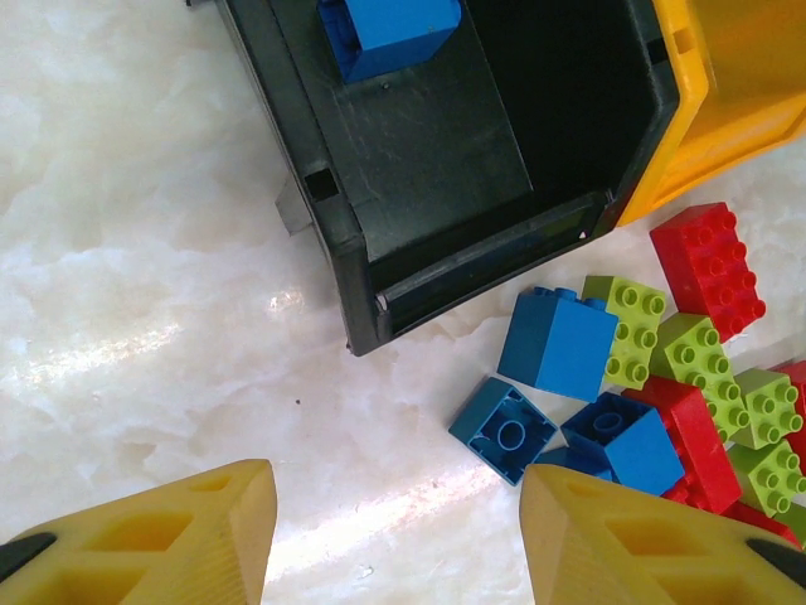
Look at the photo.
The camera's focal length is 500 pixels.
If the blue brick at 384,32 were slid straight toward the bricks at 592,366, would it move left or right across the image?

right

If a robot asked for the item further right, in the camera's view, chose wrongly, which did it take, the blue brick at 384,32 or the bricks at 592,366?

the blue brick

In image coordinates where y increases downward, which object has the smaller y value: the blue brick at 384,32 or the bricks at 592,366?

the blue brick

